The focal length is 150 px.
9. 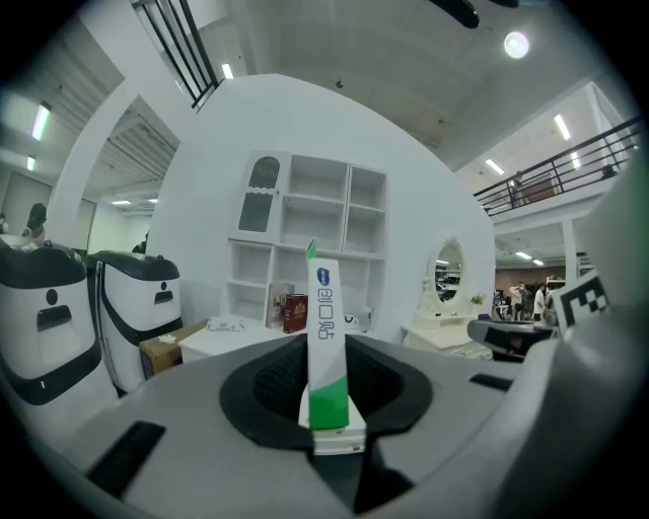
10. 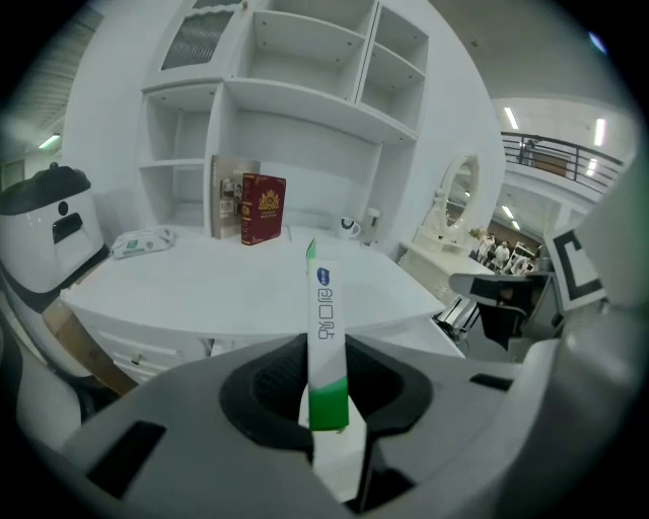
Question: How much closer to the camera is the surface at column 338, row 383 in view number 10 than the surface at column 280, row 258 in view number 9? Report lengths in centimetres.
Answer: 105.0 cm.

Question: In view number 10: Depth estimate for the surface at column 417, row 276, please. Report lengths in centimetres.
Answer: 91.2 cm.

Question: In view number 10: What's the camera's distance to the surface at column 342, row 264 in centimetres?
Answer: 49.5 cm.

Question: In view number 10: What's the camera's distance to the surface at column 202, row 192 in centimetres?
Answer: 56.7 cm.

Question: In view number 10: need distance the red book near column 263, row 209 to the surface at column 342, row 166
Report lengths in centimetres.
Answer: 47.0 cm.

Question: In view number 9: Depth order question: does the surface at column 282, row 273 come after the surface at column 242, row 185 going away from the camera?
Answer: Yes.

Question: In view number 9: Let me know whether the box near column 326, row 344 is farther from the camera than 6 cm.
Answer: Yes.

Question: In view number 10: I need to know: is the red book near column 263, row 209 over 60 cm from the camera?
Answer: No.

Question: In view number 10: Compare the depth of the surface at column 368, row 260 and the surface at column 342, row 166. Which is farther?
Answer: The surface at column 342, row 166.

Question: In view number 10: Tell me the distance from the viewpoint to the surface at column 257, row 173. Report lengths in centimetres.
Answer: 50.8 cm.

